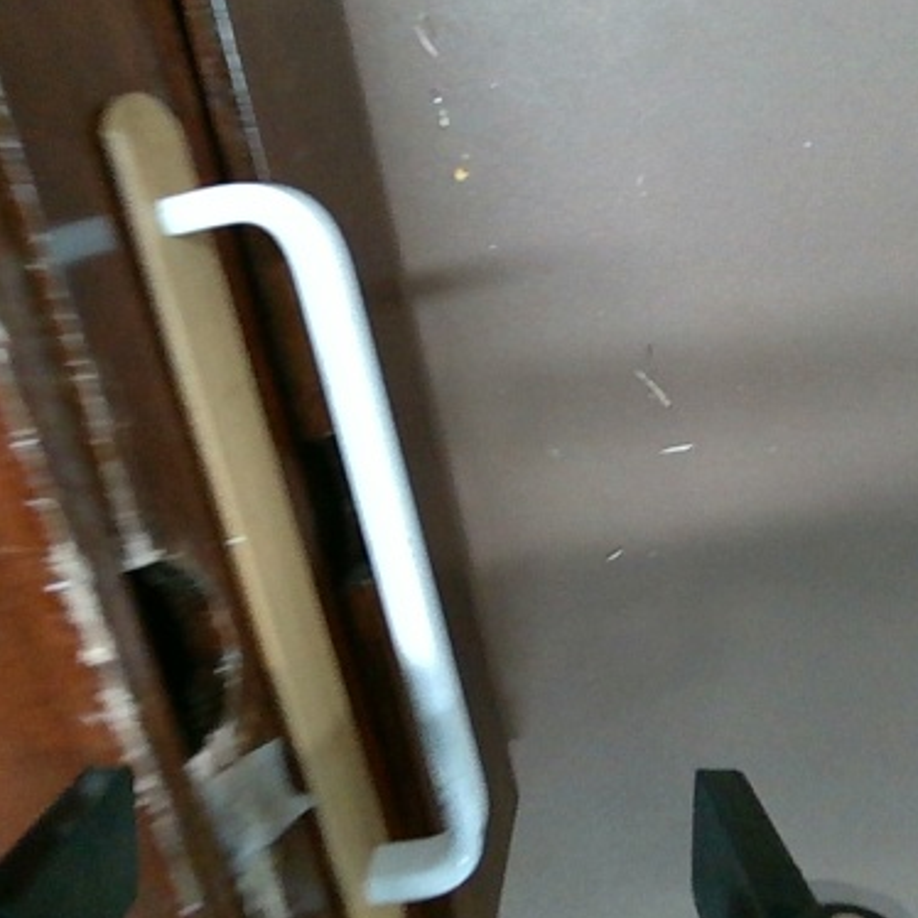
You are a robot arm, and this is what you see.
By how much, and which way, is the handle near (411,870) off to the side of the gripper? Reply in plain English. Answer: It comes to 0.5 centimetres to the left.
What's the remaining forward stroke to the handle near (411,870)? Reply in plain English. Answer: I'd say 4.8 centimetres.
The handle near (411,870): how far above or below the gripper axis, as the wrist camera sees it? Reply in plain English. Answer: Moving 4.2 centimetres down aligns it.
